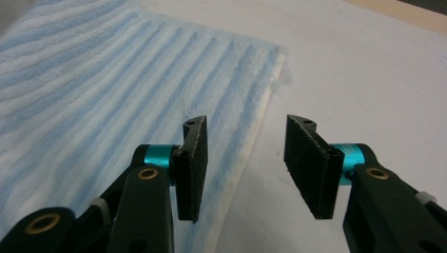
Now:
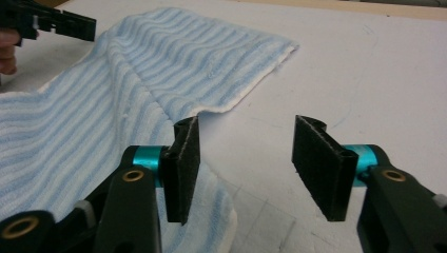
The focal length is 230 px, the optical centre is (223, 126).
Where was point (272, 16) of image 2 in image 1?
[321, 13]
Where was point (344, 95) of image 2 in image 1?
[410, 170]
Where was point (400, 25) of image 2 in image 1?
out of view
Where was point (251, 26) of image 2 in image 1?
[292, 23]
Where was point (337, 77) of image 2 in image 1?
[403, 137]
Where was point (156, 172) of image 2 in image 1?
on the gripper
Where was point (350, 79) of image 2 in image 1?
[421, 145]
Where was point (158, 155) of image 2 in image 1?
on the gripper
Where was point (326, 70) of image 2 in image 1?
[388, 120]
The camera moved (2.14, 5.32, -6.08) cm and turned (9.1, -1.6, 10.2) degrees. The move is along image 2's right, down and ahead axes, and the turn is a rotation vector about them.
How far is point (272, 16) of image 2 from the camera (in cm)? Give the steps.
Same point in image 1: (321, 13)
Lens distortion: small
With the camera's turn undone = (321, 13) rotated by (-9.1, 1.6, -10.2) degrees = (304, 39)
Disparity in x = 304 − 272 = 32 px
Pixels from centre = 304 − 223 = 81 px
Depth = (focal length × move right − pixels from centre × move ahead) ÷ disparity = (230 × 2.14 − 81 × (-6.08)) ÷ 32 = (492.2 − (-492.48)) ÷ 32 = 984.68 ÷ 32 = 30.8 cm
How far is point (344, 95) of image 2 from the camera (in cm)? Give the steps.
Same point in image 1: (410, 170)
Lens distortion: small
With the camera's turn undone = (410, 170) rotated by (-9.1, 1.6, -10.2) degrees = (436, 174)
Disparity in x = 436 − 344 = 92 px
Pixels from centre = 436 − 223 = 213 px
Depth = (focal length × move right − pixels from centre × move ahead) ÷ disparity = (230 × 2.14 − 213 × (-6.08)) ÷ 92 = (492.2 − (-1295.04)) ÷ 92 = 1787.24 ÷ 92 = 19.4 cm
